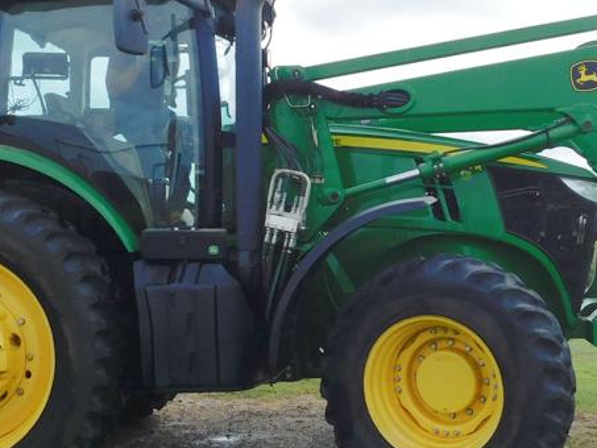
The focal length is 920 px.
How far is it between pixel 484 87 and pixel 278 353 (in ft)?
5.76

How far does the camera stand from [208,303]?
4416 mm

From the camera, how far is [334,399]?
431 centimetres

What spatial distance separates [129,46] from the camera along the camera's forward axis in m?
4.05

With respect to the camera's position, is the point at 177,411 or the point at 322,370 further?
the point at 177,411

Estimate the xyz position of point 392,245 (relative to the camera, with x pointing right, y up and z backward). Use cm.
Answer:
(50, -12, -490)

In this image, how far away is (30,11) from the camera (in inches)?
191

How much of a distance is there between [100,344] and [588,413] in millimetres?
3624

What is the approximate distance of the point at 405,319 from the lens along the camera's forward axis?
423cm

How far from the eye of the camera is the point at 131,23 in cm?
406

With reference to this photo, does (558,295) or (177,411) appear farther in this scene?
(177,411)

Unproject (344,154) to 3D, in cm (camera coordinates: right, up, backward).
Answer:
(25, 37, -497)

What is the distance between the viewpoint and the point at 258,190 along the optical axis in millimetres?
4577

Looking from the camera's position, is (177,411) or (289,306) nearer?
(289,306)

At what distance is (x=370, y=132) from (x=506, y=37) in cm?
89

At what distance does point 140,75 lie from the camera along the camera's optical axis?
472cm

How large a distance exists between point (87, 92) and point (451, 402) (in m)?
2.39

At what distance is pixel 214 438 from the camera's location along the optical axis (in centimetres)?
578

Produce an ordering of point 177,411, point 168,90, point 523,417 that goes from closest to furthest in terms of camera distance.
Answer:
point 523,417 → point 168,90 → point 177,411

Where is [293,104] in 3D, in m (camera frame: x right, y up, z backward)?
(-0.03, 0.63, -4.89)

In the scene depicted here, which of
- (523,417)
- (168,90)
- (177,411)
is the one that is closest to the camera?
(523,417)

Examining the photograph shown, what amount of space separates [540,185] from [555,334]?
1.24 metres

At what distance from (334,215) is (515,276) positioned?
1.00 meters
